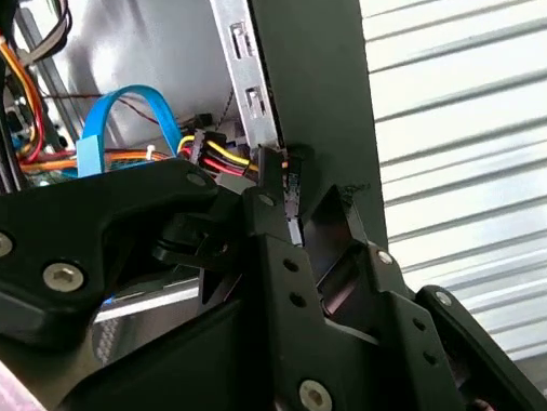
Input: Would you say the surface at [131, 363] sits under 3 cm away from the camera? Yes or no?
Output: No.
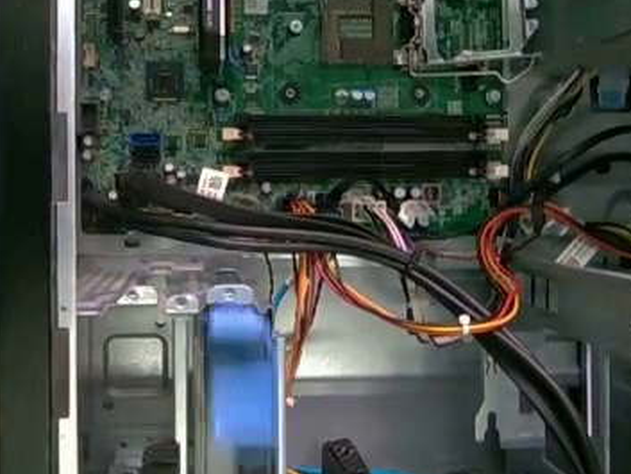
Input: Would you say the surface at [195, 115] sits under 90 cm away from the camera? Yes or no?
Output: Yes.
